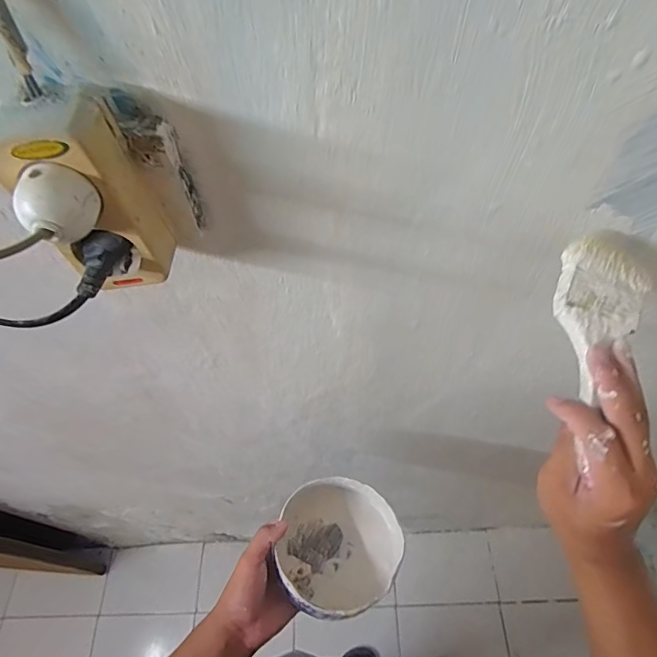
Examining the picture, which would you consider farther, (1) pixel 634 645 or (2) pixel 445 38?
(1) pixel 634 645

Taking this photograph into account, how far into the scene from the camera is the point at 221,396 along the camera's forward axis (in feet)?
1.876

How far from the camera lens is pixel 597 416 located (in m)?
0.322

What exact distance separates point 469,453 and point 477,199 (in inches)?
48.32

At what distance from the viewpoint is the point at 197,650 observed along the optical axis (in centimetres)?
45.6

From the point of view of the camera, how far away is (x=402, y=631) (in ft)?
4.302

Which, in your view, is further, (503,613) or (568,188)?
(503,613)

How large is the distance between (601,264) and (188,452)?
0.634 metres

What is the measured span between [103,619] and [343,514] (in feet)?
3.926

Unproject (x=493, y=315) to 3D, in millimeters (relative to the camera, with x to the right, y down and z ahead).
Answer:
(160, -13, 448)

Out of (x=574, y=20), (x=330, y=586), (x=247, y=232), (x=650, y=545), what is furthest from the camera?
(x=650, y=545)

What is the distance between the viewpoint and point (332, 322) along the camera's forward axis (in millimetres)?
446

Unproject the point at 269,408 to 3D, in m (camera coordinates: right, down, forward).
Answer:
(-0.077, 0.104, 0.605)

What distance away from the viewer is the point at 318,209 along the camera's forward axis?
12.98 inches

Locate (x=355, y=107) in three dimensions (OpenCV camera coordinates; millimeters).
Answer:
(15, -125, 266)

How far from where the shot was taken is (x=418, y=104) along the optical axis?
0.873 feet

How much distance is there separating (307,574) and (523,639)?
107.9 centimetres

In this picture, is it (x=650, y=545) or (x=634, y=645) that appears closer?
(x=634, y=645)

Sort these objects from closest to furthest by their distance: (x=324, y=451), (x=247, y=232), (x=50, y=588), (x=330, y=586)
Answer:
(x=247, y=232) → (x=330, y=586) → (x=324, y=451) → (x=50, y=588)

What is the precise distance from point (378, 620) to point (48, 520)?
0.927m

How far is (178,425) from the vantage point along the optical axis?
0.638m

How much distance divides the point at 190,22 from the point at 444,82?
13.3 cm

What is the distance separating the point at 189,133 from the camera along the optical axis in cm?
27.8
